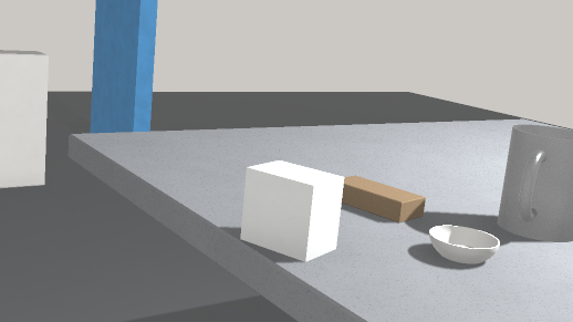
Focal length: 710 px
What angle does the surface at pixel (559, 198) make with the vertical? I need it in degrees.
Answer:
0°.
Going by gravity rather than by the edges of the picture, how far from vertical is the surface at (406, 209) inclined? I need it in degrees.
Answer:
1°.
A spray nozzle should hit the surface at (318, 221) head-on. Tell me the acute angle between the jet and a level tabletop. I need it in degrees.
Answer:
0°.
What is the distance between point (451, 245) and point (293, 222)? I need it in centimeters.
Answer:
12.1 centimetres.
